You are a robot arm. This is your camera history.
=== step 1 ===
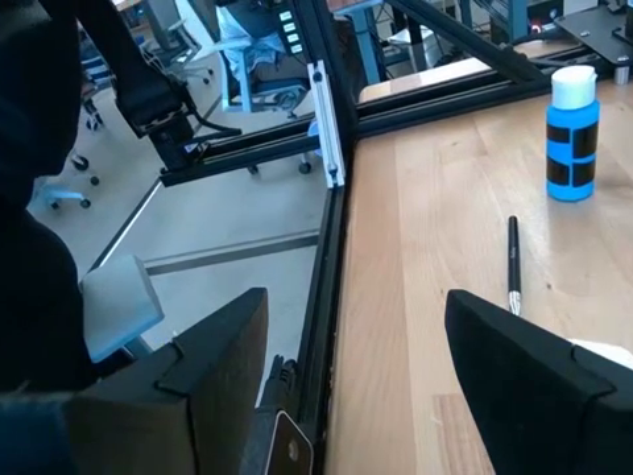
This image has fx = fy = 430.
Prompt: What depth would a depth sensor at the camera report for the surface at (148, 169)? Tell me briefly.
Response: Looks like 123.5 inches.

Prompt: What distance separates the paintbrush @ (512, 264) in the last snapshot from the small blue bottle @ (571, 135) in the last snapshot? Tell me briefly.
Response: Just about 4.1 inches.

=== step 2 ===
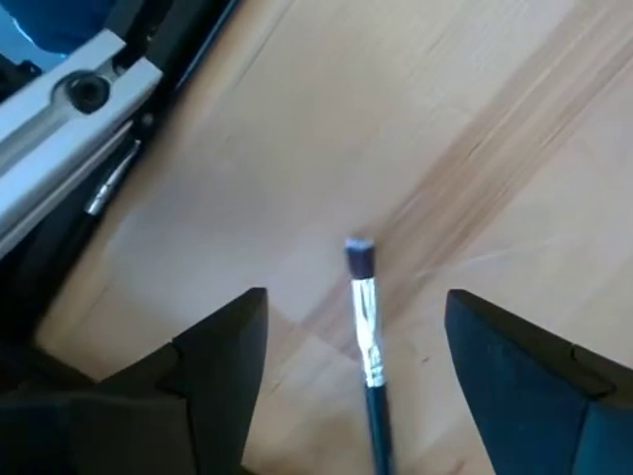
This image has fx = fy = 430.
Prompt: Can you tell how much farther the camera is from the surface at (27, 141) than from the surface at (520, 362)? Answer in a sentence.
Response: Depth difference is 1.0 inches.

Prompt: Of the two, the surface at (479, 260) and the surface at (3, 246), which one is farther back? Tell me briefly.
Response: Probably the surface at (479, 260).

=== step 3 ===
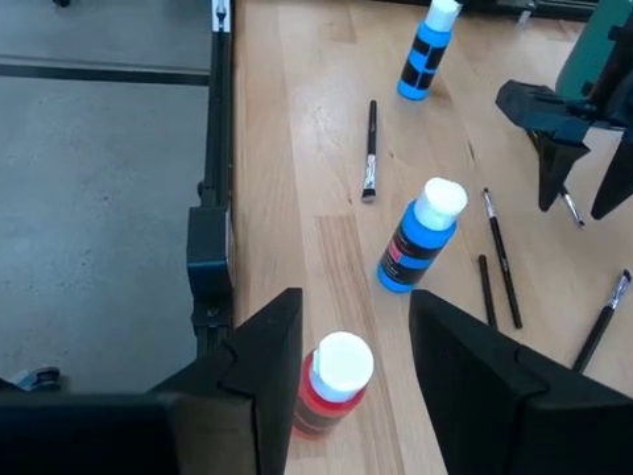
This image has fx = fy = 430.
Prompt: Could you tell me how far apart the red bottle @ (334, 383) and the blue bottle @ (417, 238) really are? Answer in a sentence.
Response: That's roughly 4.8 inches.

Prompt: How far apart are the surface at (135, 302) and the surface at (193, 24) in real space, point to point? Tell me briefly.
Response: About 51.8 inches apart.

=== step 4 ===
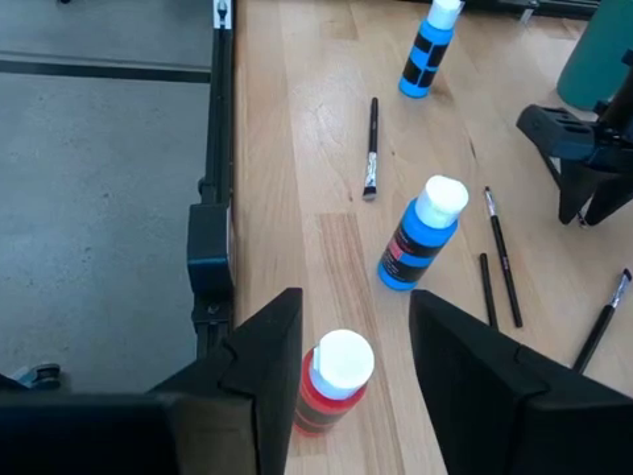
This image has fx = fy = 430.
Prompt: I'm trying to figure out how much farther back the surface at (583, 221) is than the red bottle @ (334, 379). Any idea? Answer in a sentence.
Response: Depth difference is 8.4 inches.

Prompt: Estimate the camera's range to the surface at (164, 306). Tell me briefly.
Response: Roughly 44.1 inches from the viewpoint.

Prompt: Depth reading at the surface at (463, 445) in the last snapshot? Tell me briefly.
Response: Depth: 3.0 inches.

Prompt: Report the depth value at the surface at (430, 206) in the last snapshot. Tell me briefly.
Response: Close to 10.1 inches.

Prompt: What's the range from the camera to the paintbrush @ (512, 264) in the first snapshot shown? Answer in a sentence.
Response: Its depth is about 11.8 inches.

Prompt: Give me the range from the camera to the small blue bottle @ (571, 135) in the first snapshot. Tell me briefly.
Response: About 12.0 inches.

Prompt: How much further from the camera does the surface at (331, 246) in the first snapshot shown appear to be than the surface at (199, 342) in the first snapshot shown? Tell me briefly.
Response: Around 12.5 inches deeper.

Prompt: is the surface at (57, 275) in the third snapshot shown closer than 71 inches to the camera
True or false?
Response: True.

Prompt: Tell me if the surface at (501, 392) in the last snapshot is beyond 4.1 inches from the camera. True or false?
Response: False.

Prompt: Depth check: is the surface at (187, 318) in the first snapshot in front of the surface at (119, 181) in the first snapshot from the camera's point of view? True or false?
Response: True.

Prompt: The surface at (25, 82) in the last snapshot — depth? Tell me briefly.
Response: 59.3 inches, roughly.

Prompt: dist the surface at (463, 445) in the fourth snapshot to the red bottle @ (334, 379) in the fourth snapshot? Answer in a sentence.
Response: It comes to 4.4 inches.

